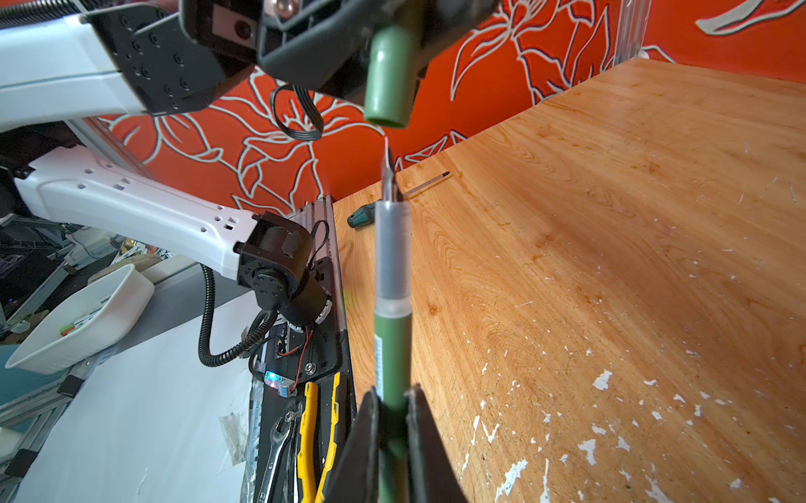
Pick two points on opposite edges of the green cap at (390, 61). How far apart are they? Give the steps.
Real span ≈ 1.3 cm
Opposite edges: (370, 59), (416, 65)
Span in pixels = √((416 - 370)² + (65 - 59)²) = 46 px
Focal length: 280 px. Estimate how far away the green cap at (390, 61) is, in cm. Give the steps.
Distance from the camera = focal length · real span / span in pixels = 280 · 1.3 / 46 = 7.9 cm
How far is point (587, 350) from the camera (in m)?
0.269
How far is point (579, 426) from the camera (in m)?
0.233
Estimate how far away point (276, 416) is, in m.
0.330
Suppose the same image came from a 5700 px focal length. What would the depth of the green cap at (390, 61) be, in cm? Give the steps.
Distance from the camera = focal length · real span / span in pixels = 5700 · 1.3 / 46 = 161.1 cm
